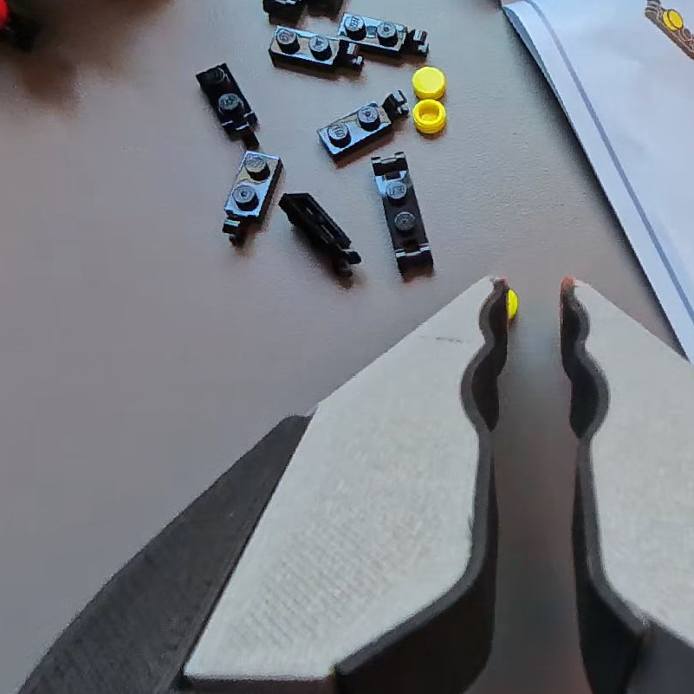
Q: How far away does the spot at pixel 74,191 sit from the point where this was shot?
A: 183 millimetres
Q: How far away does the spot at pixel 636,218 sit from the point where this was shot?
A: 152 millimetres
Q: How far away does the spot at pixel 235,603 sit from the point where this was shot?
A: 76 millimetres
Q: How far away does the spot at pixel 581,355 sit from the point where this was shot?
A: 103 millimetres
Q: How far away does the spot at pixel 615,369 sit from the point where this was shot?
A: 98 millimetres
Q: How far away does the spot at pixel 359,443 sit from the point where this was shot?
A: 94 millimetres
